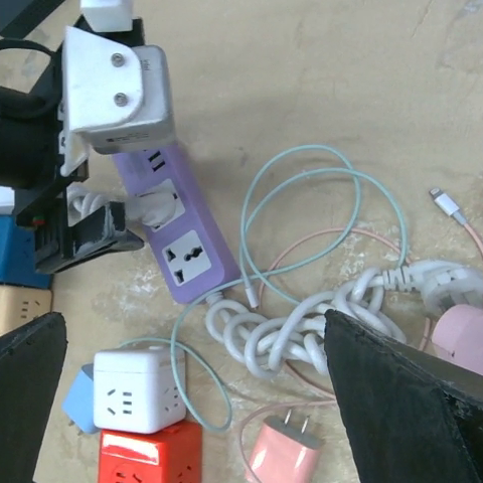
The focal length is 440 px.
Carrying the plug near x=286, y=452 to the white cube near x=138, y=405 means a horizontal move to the left in the frame.
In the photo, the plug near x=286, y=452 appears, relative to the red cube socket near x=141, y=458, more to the right.
